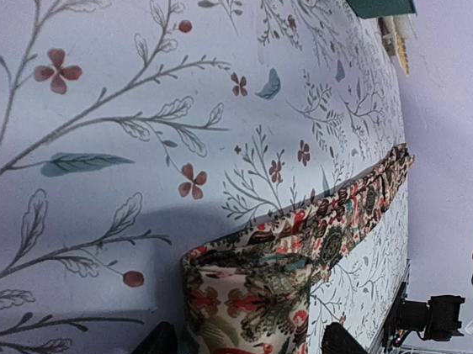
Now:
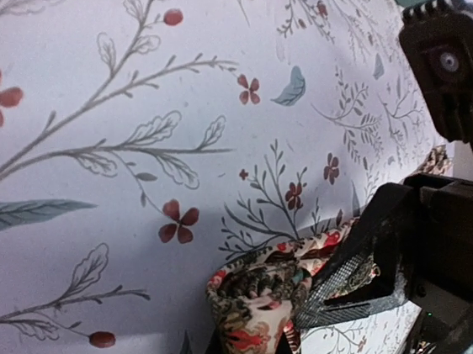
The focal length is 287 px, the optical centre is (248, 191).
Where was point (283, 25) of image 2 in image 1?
[262, 35]
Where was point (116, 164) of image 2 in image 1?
[149, 131]
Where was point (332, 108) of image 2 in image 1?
[302, 104]
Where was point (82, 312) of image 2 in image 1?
[118, 251]
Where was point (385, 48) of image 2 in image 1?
[345, 55]
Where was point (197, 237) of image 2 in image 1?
[206, 195]
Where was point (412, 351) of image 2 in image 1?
[391, 337]
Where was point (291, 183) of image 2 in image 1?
[273, 161]
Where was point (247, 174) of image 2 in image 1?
[240, 149]
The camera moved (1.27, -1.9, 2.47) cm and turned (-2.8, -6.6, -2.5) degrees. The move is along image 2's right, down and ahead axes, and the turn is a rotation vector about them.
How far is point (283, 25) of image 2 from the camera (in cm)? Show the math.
In image 1: (262, 35)
Lens distortion: too large to triangulate
Estimated depth: about 11.5 cm
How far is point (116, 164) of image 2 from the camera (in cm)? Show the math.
In image 1: (149, 131)
Lens distortion: too large to triangulate
Estimated depth: about 7.0 cm
